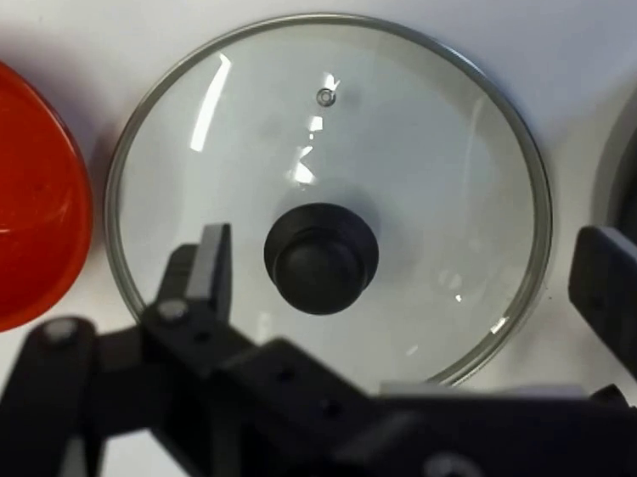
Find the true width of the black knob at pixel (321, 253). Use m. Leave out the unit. 0.056
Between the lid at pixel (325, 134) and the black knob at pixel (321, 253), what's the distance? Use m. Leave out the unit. 0.070
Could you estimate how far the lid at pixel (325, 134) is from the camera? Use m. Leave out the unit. 0.340
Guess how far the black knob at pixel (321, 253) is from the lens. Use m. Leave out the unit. 0.305
